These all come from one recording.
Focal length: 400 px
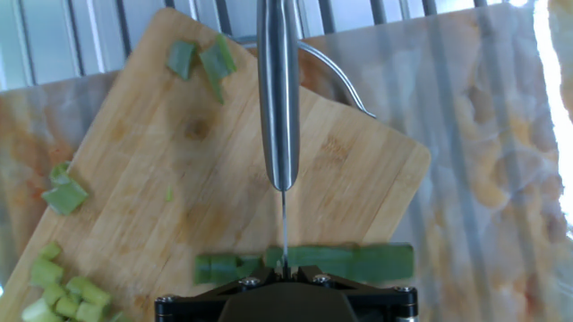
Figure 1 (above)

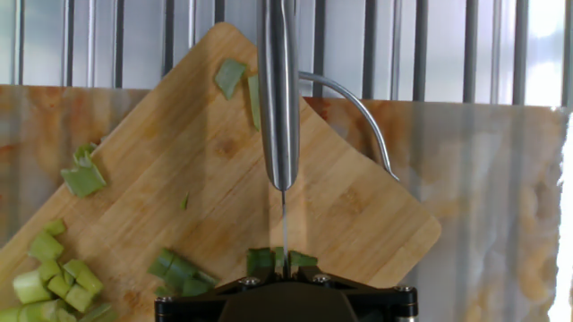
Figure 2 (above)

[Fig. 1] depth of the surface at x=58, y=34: 323 mm
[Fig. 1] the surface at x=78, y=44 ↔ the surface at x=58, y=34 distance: 20 mm
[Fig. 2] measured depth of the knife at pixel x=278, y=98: 164 mm
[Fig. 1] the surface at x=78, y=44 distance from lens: 323 mm
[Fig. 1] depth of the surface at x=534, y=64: 316 mm
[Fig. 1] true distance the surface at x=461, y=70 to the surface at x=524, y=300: 186 mm
